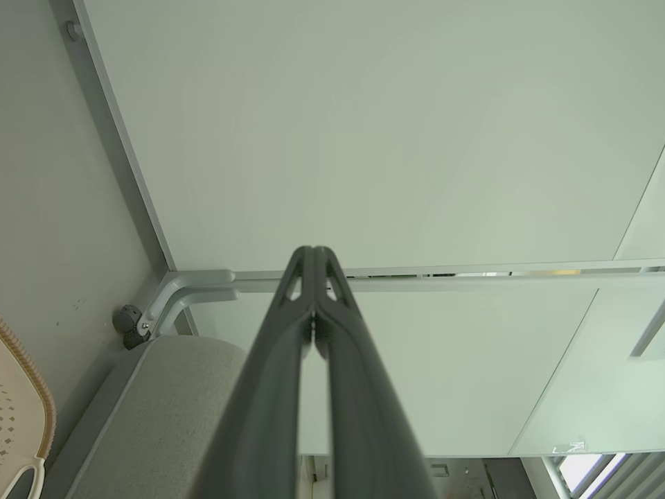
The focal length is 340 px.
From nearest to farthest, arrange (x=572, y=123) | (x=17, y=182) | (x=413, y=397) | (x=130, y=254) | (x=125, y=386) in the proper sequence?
(x=17, y=182)
(x=125, y=386)
(x=572, y=123)
(x=130, y=254)
(x=413, y=397)

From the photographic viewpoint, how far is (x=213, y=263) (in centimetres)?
88.6

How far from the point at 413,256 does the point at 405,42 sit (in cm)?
48.4

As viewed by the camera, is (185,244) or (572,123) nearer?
(572,123)

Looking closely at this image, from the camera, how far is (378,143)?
27.81 inches

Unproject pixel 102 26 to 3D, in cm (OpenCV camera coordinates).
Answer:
(-42.0, -41.0, 55.8)

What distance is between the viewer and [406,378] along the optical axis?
1.16 metres

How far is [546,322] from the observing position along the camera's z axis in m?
1.00

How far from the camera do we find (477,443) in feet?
4.56

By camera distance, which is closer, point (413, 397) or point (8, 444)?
point (8, 444)

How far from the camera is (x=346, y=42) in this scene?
0.59 metres

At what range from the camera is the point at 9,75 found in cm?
47.3

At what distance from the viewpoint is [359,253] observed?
0.87 metres

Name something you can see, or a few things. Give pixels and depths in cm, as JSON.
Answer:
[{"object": "pale panel", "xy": [621, 360], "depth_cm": 109.1}]

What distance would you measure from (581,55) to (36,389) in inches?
39.24

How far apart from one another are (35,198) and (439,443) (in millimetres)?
1542

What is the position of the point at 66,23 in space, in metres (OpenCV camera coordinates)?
(-0.521, -0.446, 0.588)

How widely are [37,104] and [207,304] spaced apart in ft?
2.06
